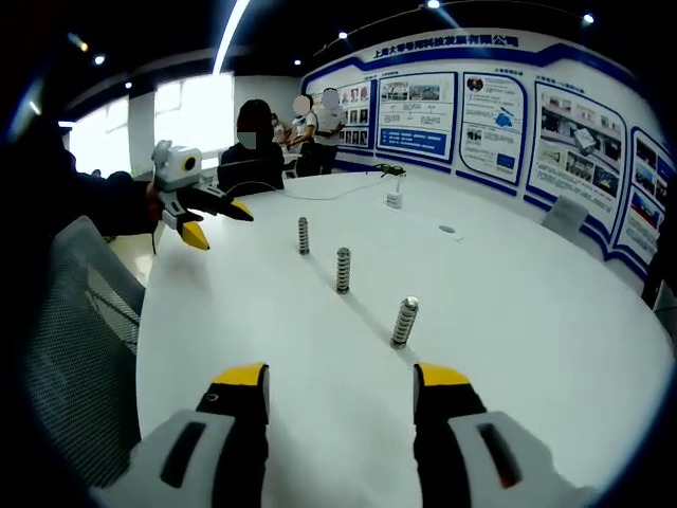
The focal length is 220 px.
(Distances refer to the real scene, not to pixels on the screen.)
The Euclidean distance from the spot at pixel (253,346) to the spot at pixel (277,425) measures 85 mm.
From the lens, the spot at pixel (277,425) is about 130 mm away.
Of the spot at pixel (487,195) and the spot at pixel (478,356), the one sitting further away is the spot at pixel (487,195).
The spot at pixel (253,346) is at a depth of 194 mm.
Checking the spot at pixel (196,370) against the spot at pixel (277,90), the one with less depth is the spot at pixel (196,370).
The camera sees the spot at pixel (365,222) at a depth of 474 mm.
